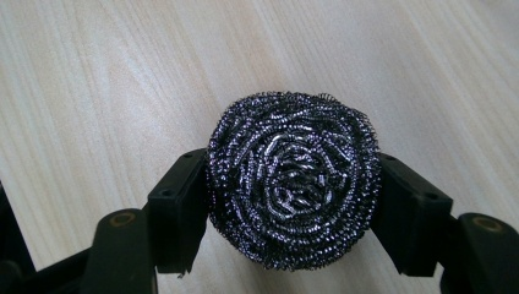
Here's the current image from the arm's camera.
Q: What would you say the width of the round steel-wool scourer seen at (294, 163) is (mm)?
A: 50 millimeters.
